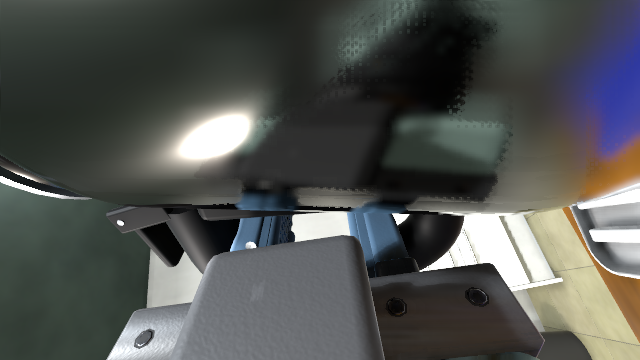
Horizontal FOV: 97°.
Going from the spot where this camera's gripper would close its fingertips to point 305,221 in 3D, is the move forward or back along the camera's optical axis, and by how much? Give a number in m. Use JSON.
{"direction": "forward", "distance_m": 2.306}

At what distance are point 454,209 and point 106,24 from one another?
0.192 ft

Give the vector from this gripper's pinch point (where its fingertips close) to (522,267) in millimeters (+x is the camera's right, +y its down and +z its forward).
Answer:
(1084, 466, 1355)

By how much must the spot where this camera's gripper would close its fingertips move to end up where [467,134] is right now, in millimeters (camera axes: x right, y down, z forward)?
(19, -6, -125)

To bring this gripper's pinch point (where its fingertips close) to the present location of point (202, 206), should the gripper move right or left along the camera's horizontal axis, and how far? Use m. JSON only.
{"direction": "left", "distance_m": 0.027}

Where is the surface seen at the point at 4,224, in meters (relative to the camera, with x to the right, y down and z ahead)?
(-1.930, 0.272, 1.732)

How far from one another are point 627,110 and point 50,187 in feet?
0.381

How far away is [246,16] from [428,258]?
0.125m

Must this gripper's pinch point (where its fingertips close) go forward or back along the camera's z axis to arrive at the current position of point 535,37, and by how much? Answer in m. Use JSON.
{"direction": "back", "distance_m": 0.134}

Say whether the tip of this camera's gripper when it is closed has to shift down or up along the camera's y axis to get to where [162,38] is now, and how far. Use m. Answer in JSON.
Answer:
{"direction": "up", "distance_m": 0.017}

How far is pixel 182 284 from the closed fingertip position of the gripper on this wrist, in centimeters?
283.4

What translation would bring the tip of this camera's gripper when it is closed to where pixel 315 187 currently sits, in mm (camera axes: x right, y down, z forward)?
(1, 0, -110)

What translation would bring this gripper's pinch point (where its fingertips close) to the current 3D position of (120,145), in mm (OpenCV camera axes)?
(-30, -7, -113)

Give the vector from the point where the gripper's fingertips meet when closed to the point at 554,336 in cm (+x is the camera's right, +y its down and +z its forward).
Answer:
(123.6, 82.2, 133.2)

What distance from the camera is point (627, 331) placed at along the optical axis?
44.01 inches

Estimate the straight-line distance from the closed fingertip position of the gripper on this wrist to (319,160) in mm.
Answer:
117

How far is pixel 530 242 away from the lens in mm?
1602

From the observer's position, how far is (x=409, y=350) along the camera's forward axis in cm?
5.6

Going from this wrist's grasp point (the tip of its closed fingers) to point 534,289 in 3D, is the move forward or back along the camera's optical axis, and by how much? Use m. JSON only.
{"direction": "forward", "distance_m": 1.618}

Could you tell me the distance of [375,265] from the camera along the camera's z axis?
0.086m
